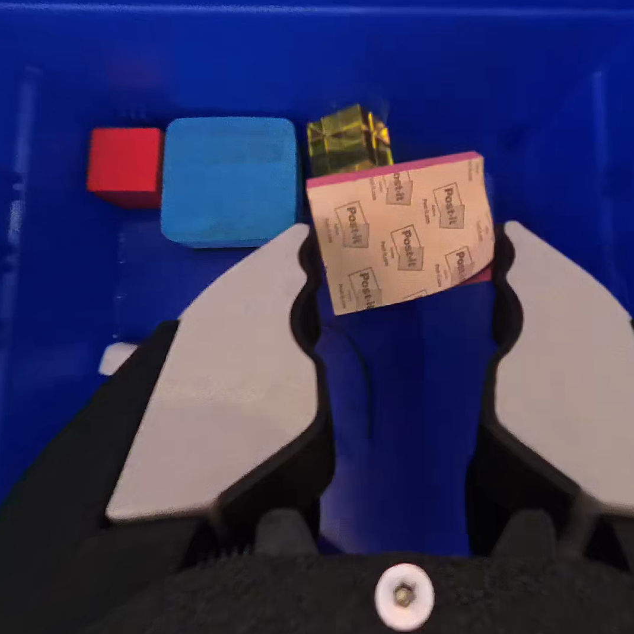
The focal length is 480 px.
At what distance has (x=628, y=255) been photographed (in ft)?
0.43

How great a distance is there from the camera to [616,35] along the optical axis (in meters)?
0.13

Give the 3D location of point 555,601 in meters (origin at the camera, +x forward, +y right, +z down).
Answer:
(0.048, 0.025, 0.028)

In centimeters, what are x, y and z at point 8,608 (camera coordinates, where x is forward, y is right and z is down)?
(6.3, -3.1, 3.0)

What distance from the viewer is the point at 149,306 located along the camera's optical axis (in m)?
0.22

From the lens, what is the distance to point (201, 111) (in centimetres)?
19.3

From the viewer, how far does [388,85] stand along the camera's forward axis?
0.17 m

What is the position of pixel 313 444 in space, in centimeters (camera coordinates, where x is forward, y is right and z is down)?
(7.4, 0.1, 1.8)

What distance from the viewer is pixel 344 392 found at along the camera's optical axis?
0.20m

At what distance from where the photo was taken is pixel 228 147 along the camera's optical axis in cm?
19.1

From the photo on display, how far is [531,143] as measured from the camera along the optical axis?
191 mm

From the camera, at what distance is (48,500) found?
2.86 inches
